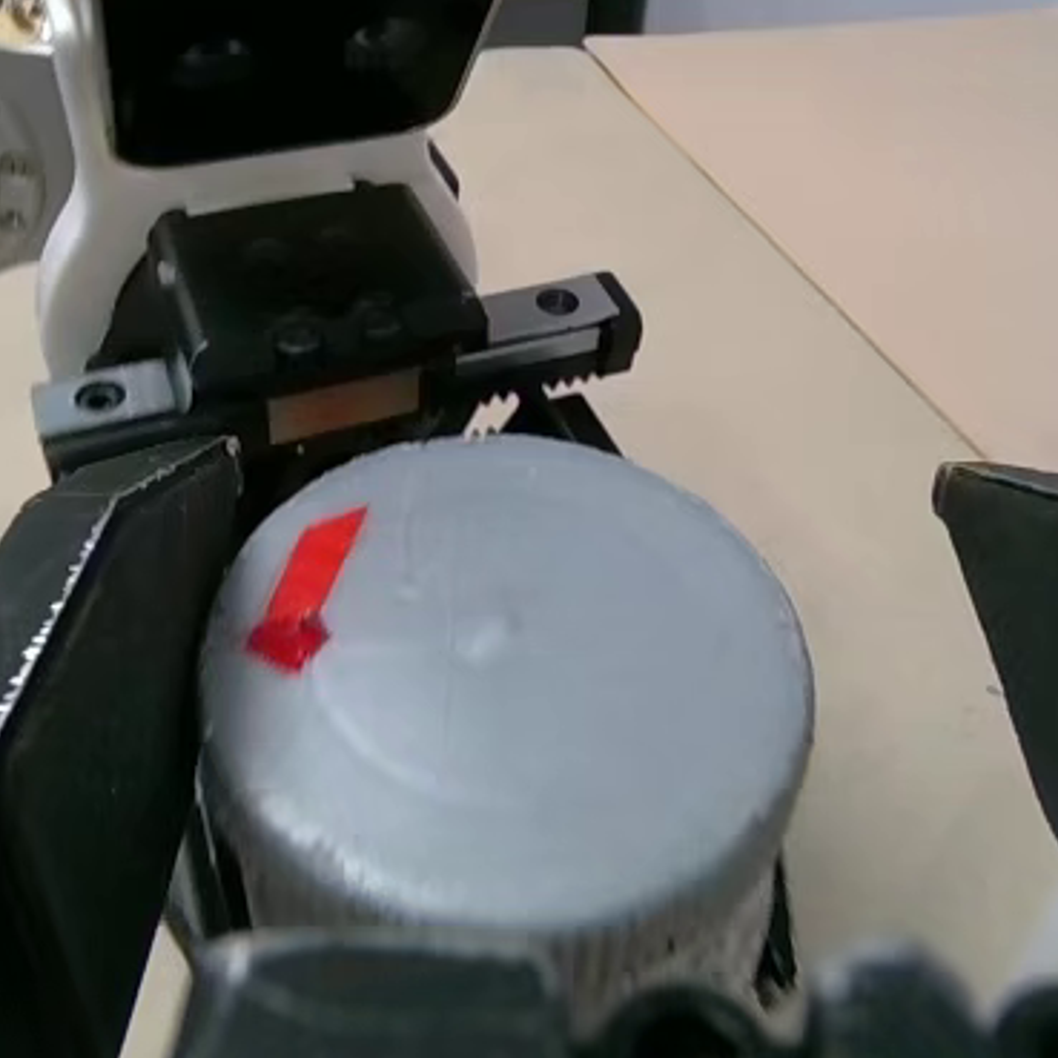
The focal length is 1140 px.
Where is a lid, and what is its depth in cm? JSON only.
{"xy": [506, 678], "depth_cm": 8.3}
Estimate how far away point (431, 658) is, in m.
0.084
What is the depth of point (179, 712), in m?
0.082
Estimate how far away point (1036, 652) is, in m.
0.085
